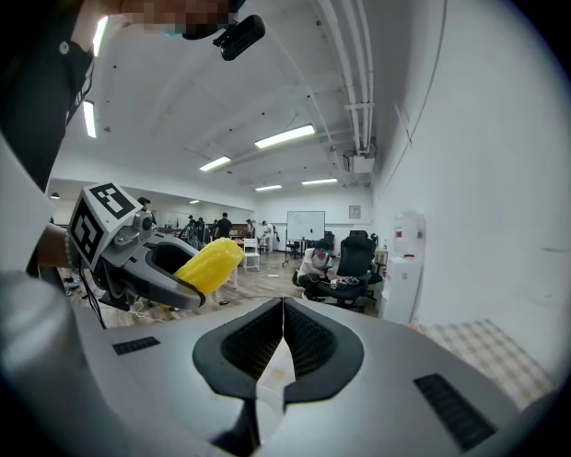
distance from camera to the cob in feet? Answer in JSON.
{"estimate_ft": 0.5}
Estimate how far pixel x=310, y=164 lies from pixel x=299, y=232 in the physical scene. In feet, please. Answer in JSON.
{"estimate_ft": 7.4}
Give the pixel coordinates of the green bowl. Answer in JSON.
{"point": null}
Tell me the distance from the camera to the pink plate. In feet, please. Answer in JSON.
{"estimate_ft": null}
